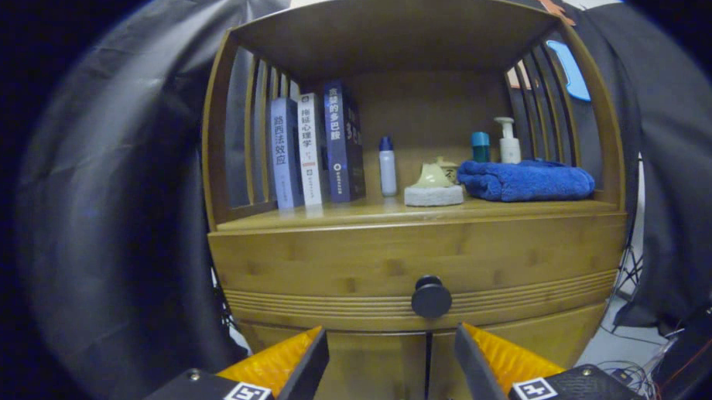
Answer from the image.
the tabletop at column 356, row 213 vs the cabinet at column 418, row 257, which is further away The tabletop.
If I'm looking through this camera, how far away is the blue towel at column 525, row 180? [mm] 259 mm.
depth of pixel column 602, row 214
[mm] 193 mm.
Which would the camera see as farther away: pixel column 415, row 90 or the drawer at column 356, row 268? Pixel column 415, row 90.
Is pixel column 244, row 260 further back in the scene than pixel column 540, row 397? Yes.
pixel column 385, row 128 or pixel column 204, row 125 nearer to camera Pixel column 204, row 125.
